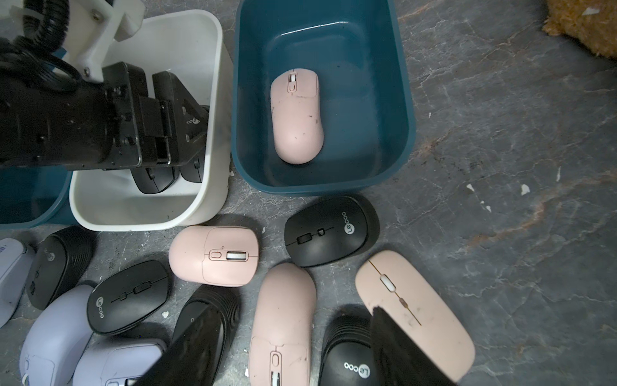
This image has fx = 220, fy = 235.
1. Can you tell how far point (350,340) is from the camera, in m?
0.188 m.
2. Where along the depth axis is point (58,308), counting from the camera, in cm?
24.8 cm.
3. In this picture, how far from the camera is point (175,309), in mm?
250 mm.
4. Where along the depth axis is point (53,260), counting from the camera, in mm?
259 mm.
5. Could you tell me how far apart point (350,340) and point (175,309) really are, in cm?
19.7 cm.
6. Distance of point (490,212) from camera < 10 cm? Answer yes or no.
No.
